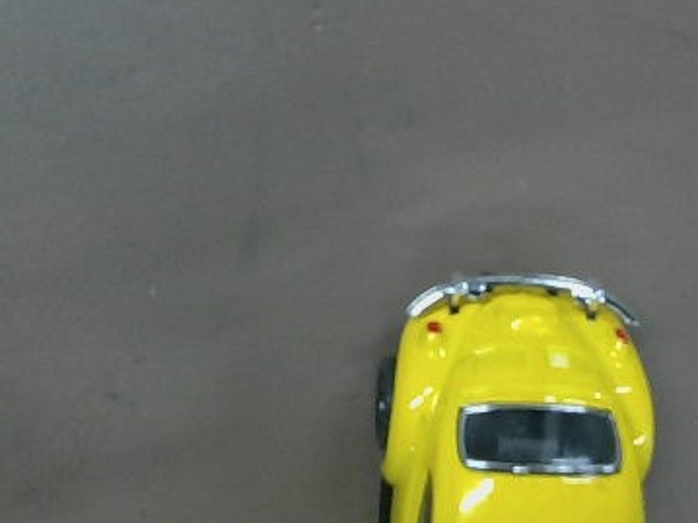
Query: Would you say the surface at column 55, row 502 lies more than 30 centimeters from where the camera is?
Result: no
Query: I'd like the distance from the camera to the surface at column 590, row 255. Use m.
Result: The depth is 0.170 meters.
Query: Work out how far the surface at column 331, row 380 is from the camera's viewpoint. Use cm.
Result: 17.3 centimeters.
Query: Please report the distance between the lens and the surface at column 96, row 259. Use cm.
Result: It's 17.0 centimeters away.
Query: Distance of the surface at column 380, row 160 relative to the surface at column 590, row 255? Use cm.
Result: That's roughly 4.4 centimeters.
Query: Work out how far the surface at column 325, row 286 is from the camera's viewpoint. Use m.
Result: I'd estimate 0.171 meters.
